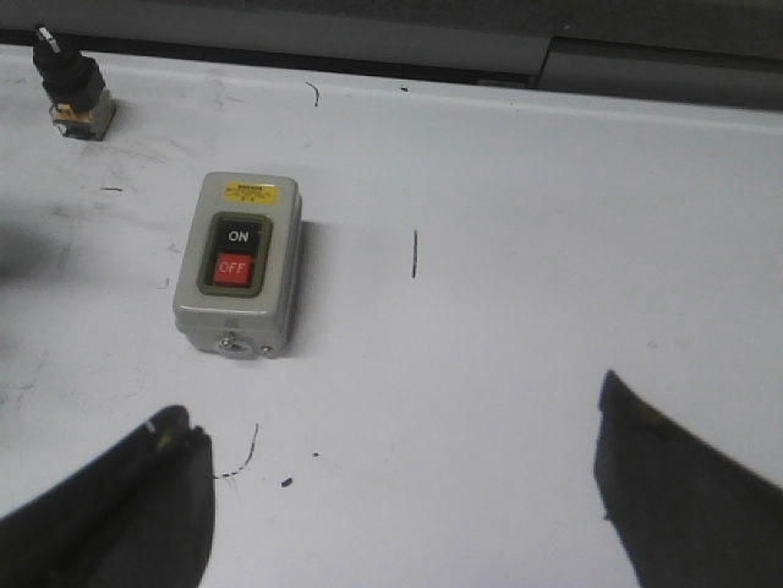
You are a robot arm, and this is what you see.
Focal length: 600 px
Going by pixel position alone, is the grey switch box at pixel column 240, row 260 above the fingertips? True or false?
true
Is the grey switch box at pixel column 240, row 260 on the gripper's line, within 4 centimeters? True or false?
false
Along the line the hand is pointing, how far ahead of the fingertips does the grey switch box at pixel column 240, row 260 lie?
8.1 inches
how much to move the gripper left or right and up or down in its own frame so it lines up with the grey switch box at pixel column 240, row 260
3.3 inches left / 1.3 inches down
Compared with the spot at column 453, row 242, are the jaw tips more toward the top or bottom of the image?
bottom
